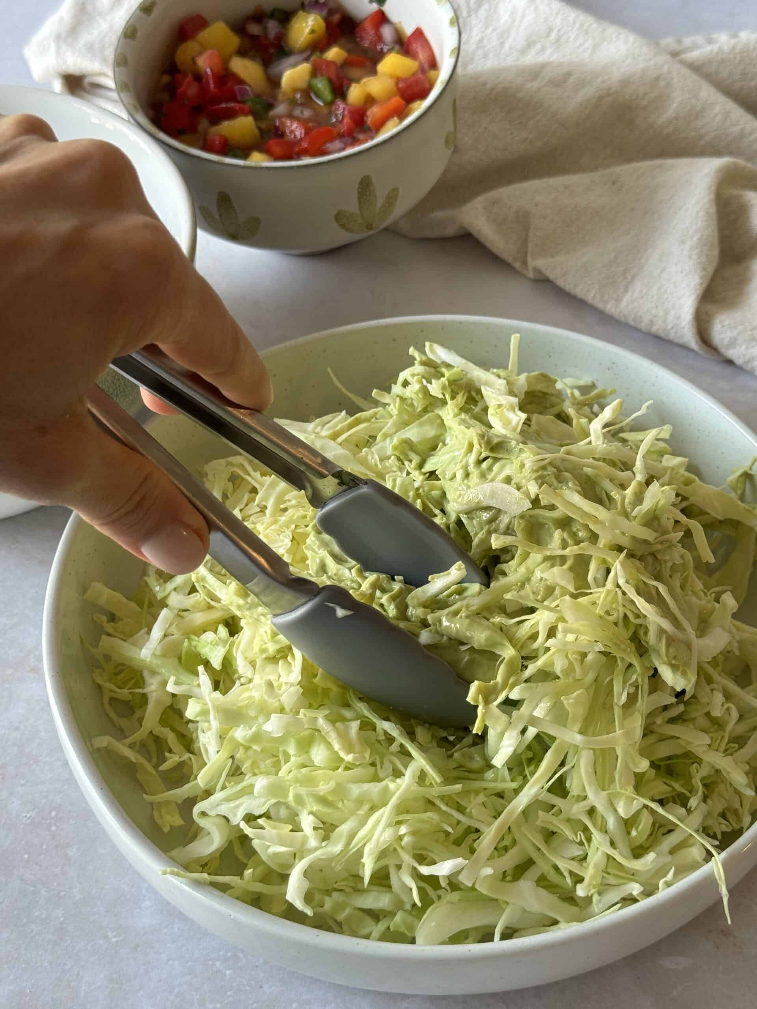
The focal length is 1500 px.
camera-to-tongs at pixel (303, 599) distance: 491 millimetres
